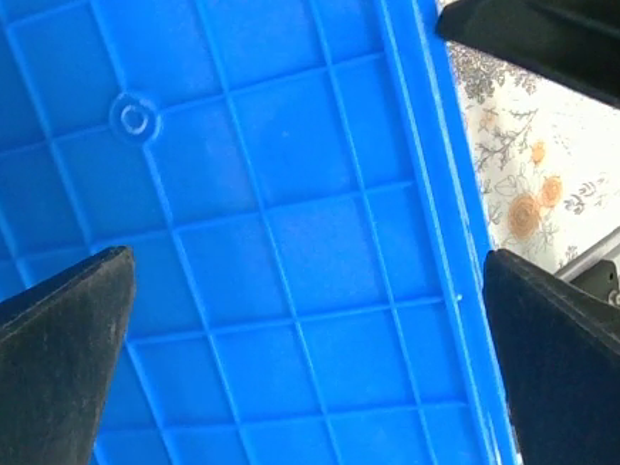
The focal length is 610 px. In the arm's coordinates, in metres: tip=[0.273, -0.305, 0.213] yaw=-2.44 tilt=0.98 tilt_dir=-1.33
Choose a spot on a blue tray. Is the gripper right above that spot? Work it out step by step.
Blue tray: at (141, 4)
Spot straight below the gripper: (202, 232)
Error right in the image: about -0.021 m
Error up in the image: about 0.071 m
Image right, in the arm's axes = (cos(yaw), sin(yaw)) = (cos(-2.44), sin(-2.44)) = (-0.764, -0.645)
Image up, in the arm's axes = (-sin(yaw), cos(yaw)) = (0.645, -0.764)
Move = error right * image right + error up * image up = -0.021 * (-0.764, -0.645) + 0.071 * (0.645, -0.764) = (0.062, -0.041) m
Goal = tip + move = (0.273, -0.305) + (0.062, -0.041) = (0.335, -0.346) m
Length of the move = sqrt(0.062^2 + (-0.041)^2) = 0.074 m
Lined up (within 0.02 m)? 0.074 >= 0.02, so no
